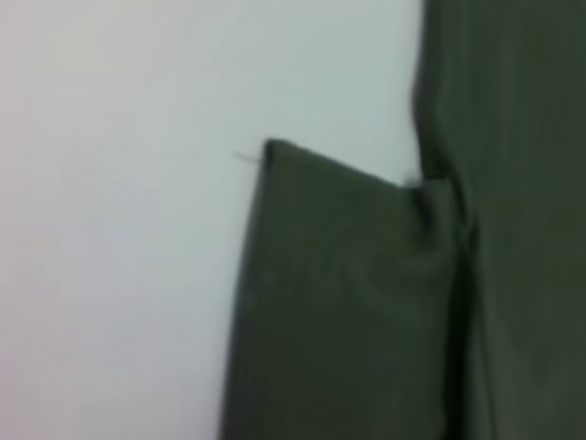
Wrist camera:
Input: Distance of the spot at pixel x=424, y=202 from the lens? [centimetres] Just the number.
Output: 30.9
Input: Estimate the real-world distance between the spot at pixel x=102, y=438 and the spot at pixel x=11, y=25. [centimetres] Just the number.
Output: 12.2
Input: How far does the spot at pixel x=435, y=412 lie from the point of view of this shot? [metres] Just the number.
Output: 0.278
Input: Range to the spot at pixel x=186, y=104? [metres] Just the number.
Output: 0.246
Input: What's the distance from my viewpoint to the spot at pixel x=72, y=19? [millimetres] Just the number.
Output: 226
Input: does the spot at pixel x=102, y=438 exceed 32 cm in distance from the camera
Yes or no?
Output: No
